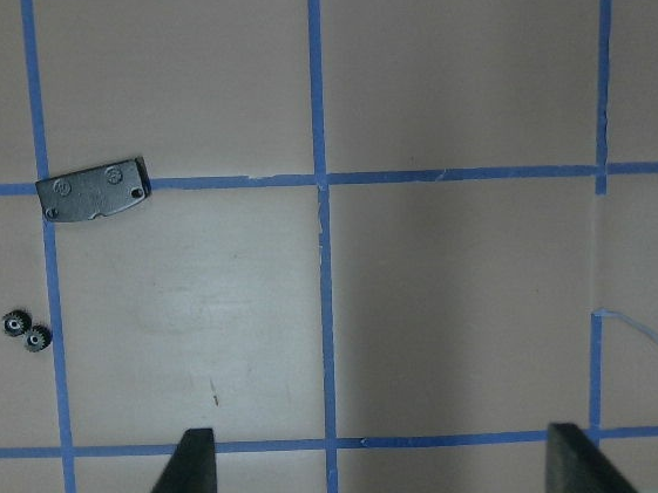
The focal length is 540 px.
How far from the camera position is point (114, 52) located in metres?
0.46

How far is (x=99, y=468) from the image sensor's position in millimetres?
503

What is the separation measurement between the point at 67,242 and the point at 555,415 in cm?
46.3

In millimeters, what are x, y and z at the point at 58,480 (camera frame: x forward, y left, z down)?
(505, 250, 217)

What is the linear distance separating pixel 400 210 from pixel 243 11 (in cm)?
21.4

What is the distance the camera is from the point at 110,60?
0.46 meters

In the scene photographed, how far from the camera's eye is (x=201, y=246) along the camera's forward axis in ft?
1.57

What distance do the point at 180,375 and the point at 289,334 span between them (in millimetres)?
105

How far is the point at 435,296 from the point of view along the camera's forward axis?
1.584ft

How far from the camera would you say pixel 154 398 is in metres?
0.49

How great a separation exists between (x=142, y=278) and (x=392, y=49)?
293mm

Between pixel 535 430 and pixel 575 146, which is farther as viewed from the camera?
pixel 535 430

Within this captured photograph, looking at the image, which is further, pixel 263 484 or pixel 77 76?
pixel 263 484

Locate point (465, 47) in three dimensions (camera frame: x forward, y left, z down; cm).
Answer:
(45.7, -11.5, -16.8)

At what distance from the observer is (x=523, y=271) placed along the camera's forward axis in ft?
1.57

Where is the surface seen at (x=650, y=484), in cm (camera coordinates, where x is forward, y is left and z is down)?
(50.3, -30.0, 22.2)

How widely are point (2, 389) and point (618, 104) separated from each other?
1.966 feet

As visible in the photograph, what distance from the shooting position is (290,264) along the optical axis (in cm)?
48.0

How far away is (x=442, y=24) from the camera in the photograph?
0.45 meters

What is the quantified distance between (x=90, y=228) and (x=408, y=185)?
0.28m
